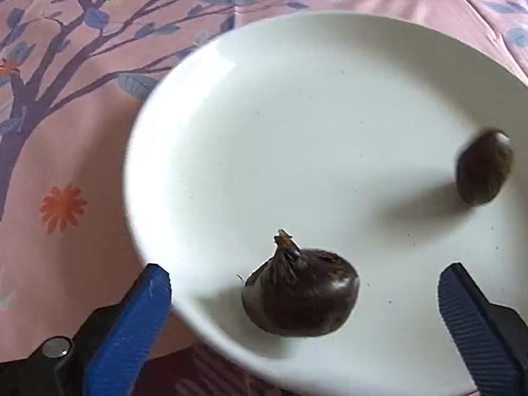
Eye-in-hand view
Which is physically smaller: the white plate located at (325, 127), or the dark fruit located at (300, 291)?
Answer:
dark fruit
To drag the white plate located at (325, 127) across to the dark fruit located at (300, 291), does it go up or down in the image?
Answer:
down
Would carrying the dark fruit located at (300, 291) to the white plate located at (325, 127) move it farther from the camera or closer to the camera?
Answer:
farther
